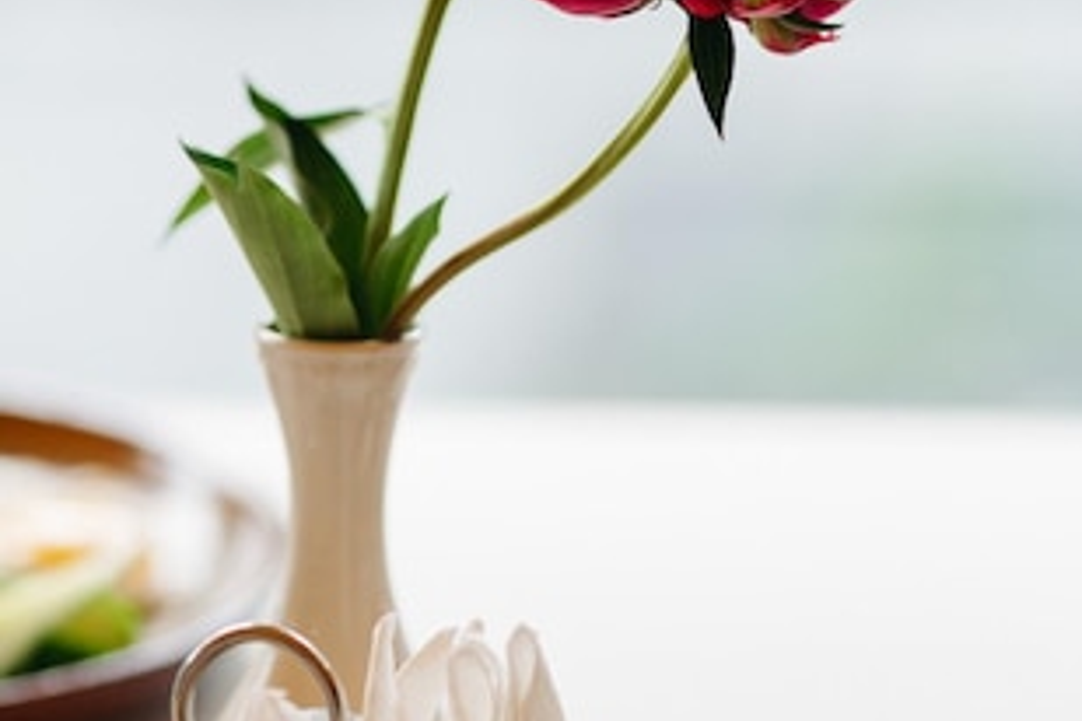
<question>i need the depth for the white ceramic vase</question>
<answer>39.2 inches</answer>
